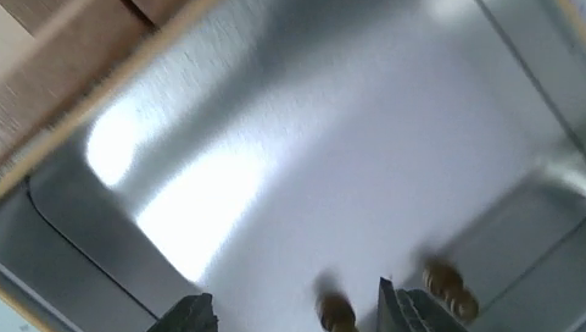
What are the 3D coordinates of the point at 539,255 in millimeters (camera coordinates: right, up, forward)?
(113, -41, 240)

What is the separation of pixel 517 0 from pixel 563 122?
0.062 metres

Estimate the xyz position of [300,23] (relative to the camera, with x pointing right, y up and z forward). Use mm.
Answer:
(3, 53, 194)

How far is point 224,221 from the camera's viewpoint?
0.212 m

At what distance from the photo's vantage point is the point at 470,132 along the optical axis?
0.218 m

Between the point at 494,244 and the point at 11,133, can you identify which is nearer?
the point at 11,133

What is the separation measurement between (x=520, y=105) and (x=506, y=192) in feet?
0.126

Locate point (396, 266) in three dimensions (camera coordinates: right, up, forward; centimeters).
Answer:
(4.5, -4.3, 23.1)

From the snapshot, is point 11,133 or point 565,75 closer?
point 11,133

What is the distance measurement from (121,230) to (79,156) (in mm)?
33

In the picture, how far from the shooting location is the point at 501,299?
0.242 meters

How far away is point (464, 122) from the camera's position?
21.7 centimetres

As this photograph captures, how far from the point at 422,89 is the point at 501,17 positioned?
0.043m

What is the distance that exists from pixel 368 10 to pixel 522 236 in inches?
4.88

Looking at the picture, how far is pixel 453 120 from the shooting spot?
21.5 centimetres

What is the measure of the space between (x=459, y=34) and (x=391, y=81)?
3.3 centimetres

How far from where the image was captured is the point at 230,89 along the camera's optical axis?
197mm

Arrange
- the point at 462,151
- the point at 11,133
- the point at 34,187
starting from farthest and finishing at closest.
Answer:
the point at 462,151, the point at 34,187, the point at 11,133

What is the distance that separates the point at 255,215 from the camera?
8.39 inches

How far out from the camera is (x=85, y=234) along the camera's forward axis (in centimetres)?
20.4

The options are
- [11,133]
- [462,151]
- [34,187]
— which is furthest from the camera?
[462,151]

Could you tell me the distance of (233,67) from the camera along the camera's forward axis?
0.639 feet

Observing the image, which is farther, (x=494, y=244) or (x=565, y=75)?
(x=494, y=244)
